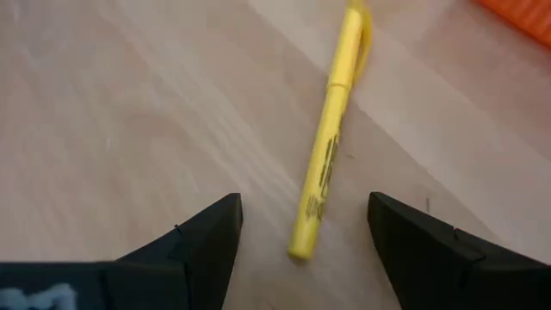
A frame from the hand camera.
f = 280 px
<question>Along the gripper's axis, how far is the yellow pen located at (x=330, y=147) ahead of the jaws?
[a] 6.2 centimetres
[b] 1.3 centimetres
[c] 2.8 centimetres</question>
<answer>[b]</answer>
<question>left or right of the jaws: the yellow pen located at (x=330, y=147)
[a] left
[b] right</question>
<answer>[b]</answer>
